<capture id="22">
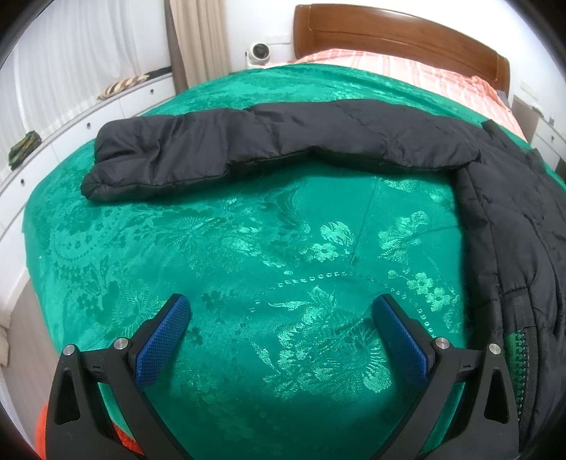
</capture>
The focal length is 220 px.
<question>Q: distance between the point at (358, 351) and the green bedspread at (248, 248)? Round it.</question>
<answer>8cm.</answer>
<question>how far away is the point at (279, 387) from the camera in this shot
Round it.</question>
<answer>7cm.</answer>
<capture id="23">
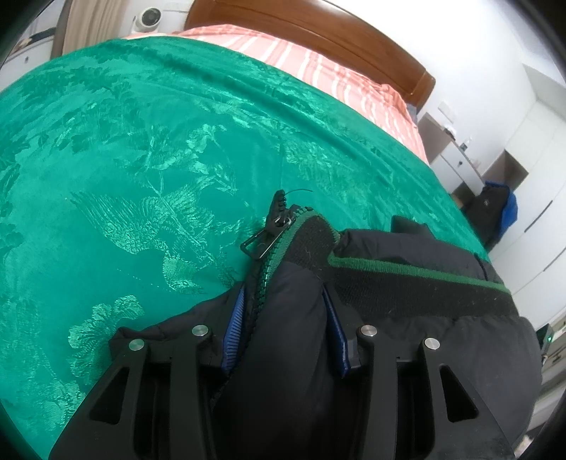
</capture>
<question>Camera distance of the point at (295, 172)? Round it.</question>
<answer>23cm.</answer>
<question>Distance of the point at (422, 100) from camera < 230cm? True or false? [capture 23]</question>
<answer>True.</answer>
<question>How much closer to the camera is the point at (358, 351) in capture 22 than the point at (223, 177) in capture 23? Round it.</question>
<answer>9cm.</answer>
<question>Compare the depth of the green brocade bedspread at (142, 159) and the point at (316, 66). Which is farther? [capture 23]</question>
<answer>The point at (316, 66).</answer>
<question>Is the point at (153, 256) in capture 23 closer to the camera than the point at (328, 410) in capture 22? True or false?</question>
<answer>False.</answer>
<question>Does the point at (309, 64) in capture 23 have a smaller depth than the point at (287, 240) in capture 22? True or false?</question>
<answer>False.</answer>
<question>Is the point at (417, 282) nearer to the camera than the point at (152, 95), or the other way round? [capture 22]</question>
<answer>The point at (417, 282).</answer>
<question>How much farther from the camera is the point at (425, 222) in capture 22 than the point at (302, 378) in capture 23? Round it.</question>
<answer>6cm.</answer>
